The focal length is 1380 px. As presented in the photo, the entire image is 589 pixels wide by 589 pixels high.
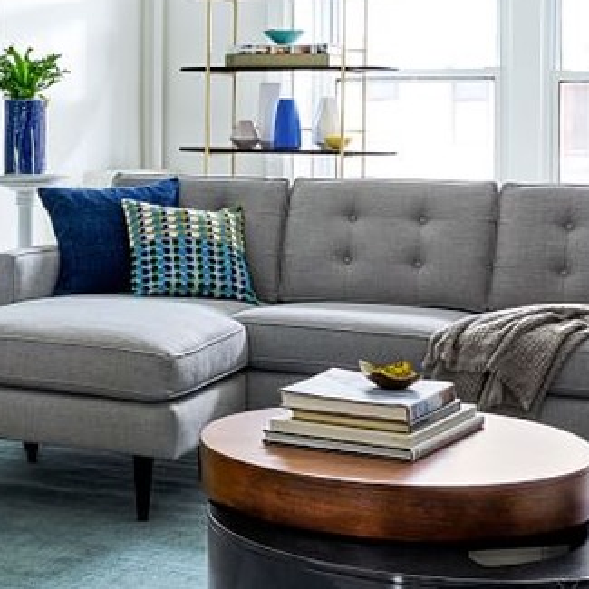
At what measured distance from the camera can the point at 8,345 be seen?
11.8 ft

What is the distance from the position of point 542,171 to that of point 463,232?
2.02 meters

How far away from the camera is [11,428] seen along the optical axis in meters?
3.59

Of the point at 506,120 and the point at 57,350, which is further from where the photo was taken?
the point at 506,120

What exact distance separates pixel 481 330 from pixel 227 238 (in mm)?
996

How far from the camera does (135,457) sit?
11.4ft

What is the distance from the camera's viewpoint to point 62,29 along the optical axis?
5.62 m

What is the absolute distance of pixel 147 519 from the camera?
349 cm

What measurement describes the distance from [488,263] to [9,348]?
150 cm

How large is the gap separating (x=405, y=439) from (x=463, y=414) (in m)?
0.23

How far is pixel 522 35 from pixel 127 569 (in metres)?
3.76

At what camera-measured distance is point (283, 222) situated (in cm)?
448

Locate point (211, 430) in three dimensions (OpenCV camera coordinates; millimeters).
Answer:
(-165, 265, 2744)

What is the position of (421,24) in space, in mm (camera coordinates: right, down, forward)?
(585, -1242, 6303)

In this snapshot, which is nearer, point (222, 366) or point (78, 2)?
point (222, 366)

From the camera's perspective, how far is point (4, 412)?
3.58 meters

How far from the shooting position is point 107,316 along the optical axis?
3657 mm

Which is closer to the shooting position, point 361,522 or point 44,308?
point 361,522

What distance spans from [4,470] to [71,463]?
20cm

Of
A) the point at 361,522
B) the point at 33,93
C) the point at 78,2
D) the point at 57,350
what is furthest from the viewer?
the point at 78,2

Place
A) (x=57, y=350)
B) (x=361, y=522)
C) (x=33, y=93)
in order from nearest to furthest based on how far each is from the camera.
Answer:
1. (x=361, y=522)
2. (x=57, y=350)
3. (x=33, y=93)

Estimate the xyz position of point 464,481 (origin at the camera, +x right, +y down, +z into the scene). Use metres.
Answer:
(0.28, 0.31, 2.36)

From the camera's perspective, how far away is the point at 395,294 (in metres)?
4.29
